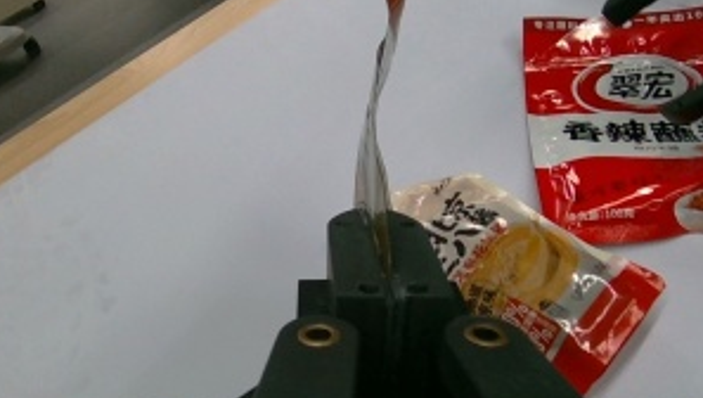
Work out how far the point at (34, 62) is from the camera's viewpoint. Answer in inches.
66.1

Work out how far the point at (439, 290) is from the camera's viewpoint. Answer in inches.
3.3

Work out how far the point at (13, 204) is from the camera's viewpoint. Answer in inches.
15.7

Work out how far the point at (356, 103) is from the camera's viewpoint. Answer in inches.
17.1

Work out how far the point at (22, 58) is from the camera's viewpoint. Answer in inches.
67.3

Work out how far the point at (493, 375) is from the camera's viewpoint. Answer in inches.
2.6

